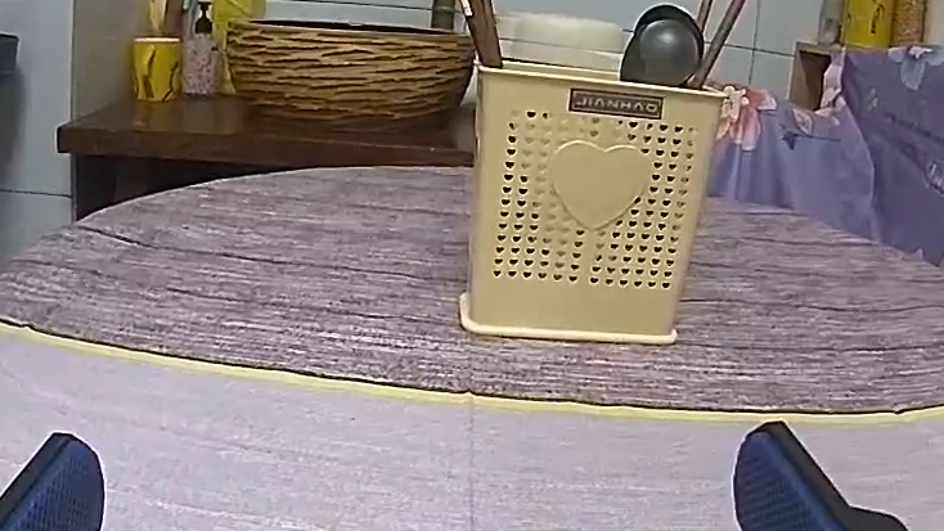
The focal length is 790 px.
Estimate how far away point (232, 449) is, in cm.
31.9
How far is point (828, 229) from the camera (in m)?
0.727
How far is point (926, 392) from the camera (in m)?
0.391
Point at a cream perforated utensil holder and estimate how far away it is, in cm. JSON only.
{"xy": [592, 174], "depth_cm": 43.0}
